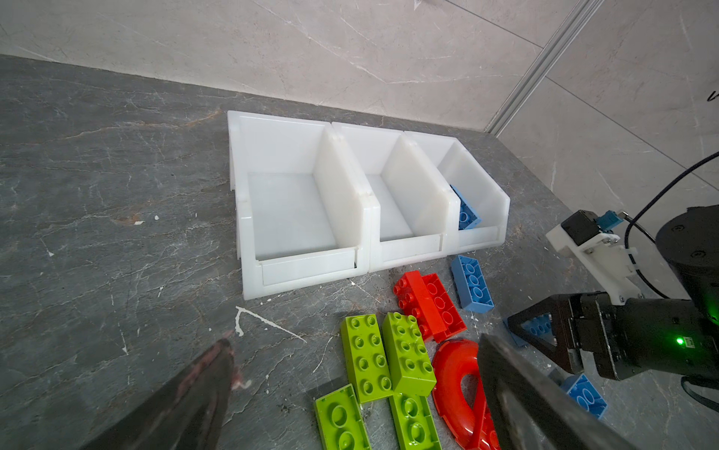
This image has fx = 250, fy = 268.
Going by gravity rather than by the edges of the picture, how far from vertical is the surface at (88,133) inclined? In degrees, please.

90

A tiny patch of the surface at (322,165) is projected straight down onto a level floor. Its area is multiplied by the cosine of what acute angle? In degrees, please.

88

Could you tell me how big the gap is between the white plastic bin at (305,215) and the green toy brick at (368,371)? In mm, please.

34

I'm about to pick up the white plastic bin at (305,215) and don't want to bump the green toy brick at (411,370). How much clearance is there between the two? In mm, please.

44

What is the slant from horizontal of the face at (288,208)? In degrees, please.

3

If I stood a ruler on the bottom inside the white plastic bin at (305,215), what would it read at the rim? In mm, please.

77

